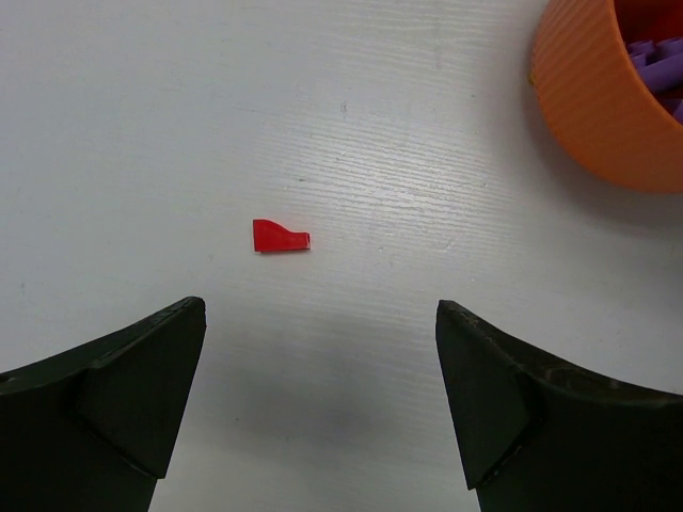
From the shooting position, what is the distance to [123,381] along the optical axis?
9.4cm

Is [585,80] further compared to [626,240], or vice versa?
[626,240]

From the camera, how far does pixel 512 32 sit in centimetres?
25.4

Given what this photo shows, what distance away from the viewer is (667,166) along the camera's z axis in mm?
185

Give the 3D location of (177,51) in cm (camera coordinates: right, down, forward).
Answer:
(-9.9, -13.3, 26.5)

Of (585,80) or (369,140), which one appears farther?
(369,140)

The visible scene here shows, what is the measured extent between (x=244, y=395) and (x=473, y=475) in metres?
0.184

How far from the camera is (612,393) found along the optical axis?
0.067 meters

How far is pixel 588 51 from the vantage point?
177mm

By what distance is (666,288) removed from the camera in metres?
0.251

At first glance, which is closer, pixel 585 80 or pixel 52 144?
pixel 585 80

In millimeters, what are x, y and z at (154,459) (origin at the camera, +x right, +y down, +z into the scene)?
(-48, 53, 110)

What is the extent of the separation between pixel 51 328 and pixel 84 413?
23.5 centimetres

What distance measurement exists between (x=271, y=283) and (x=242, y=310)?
25 mm

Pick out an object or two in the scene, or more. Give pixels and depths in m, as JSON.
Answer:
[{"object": "red lego", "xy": [281, 236], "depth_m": 0.251}]

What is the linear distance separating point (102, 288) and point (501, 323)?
0.830 feet

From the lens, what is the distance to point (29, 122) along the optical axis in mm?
270

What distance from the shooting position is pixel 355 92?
0.259 metres
